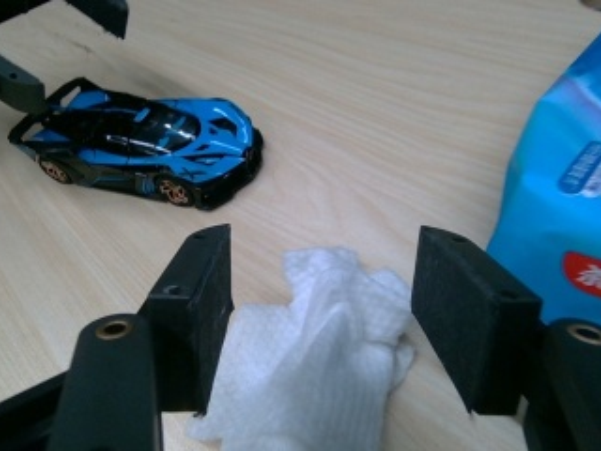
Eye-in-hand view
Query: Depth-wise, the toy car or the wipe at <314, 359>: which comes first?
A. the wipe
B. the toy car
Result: A
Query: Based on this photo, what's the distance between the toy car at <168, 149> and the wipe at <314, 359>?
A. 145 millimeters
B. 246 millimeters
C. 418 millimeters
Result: A
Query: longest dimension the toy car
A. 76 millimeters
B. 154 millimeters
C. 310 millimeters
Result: B
